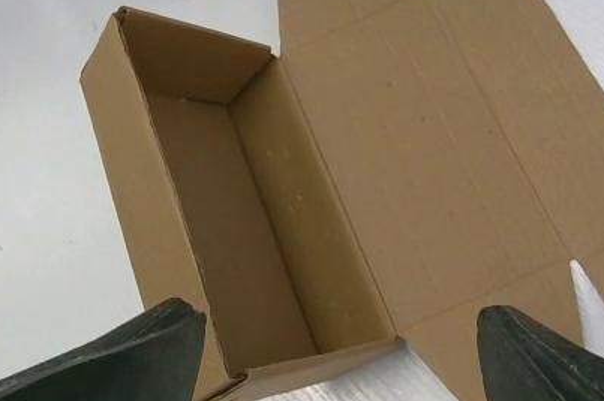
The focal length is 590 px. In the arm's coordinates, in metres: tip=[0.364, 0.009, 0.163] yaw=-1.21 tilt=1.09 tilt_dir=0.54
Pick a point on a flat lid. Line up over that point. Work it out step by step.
Flat lid: at (471, 141)
Where the gripper would land: (446, 335)
Error right in the image ~ 0.016 m
Error up in the image ~ 0.100 m
Image right, in the arm's axes = (cos(yaw), sin(yaw)) = (cos(-1.21), sin(-1.21)) = (0.353, -0.936)
Image up, in the arm's axes = (-sin(yaw), cos(yaw)) = (0.936, 0.353)
Move = error right * image right + error up * image up = 0.016 * (0.353, -0.936) + 0.100 * (0.936, 0.353) = (0.099, 0.020) m
Goal = tip + move = (0.364, 0.009) + (0.099, 0.020) = (0.463, 0.029) m
Distance to move = sqrt(0.099**2 + 0.020**2) = 0.101 m
Lined up already (within 0.02 m)? 0.101 >= 0.02, so no
